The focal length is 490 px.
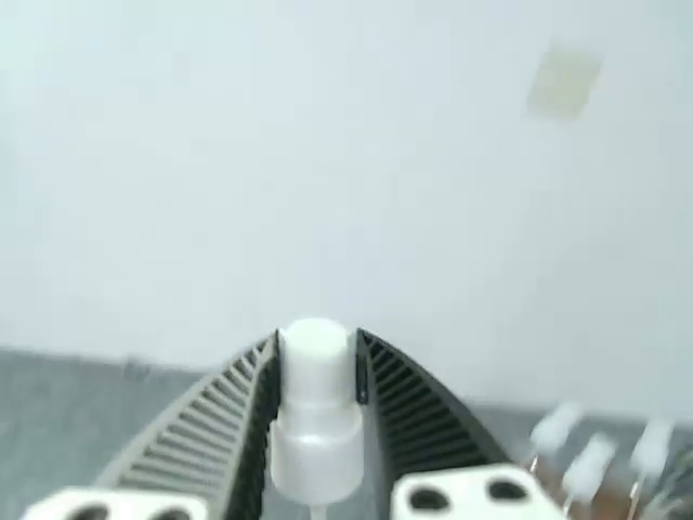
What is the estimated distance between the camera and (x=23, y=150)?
1.491 feet

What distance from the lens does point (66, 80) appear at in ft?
1.396

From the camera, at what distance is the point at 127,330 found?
1.862ft

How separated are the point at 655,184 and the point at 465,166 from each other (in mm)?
183

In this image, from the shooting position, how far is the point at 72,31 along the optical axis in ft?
1.320

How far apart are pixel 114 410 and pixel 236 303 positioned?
0.548ft

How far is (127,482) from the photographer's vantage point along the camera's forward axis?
78 mm

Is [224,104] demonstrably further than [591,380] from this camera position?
No

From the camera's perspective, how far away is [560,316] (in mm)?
556

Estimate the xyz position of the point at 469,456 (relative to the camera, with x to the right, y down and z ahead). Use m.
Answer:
(0.021, 0.033, 0.083)

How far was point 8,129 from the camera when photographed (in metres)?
0.444

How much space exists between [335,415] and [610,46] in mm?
442

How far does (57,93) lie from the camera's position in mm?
431

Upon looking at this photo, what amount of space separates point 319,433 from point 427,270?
41.8 cm

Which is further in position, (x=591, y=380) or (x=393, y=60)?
(x=591, y=380)

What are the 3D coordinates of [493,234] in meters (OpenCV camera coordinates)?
(0.154, -0.032, 0.510)

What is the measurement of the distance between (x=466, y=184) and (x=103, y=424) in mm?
401

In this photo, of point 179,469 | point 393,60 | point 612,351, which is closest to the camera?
point 179,469

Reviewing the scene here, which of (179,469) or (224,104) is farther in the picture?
(224,104)

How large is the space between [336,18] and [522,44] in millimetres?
163

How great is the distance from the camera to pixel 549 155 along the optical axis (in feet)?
1.537

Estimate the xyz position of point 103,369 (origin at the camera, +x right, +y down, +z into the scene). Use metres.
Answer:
(-0.238, 0.103, 0.481)

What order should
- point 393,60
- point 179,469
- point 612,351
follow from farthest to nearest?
point 612,351 > point 393,60 > point 179,469
